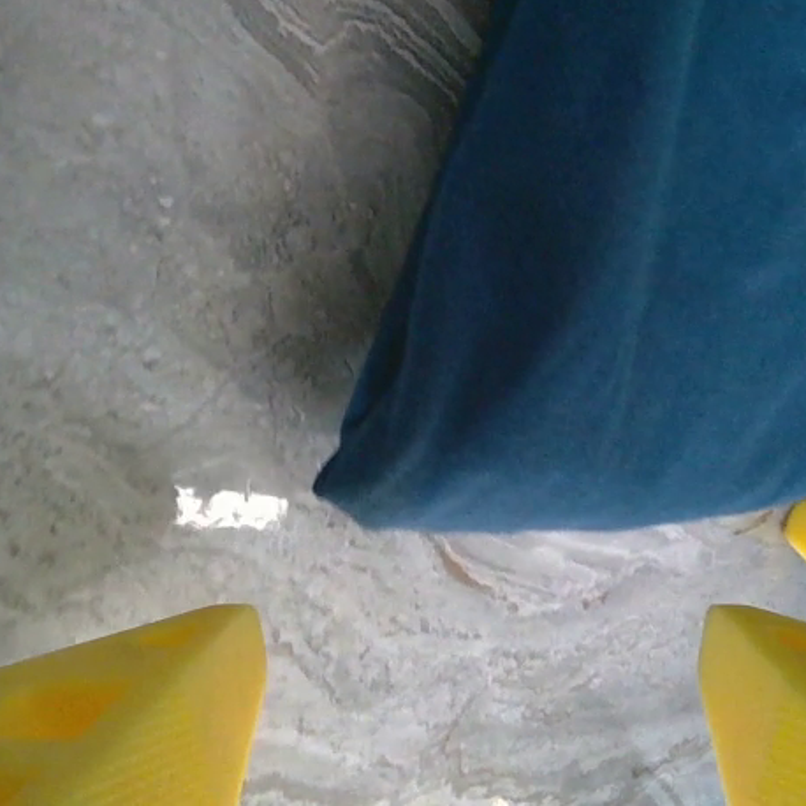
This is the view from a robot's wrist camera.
Input: Straight-line distance, gripper fingertips to the navy t-shirt at <710, 261>? In centimetres, please. Round it.
Output: 8 cm
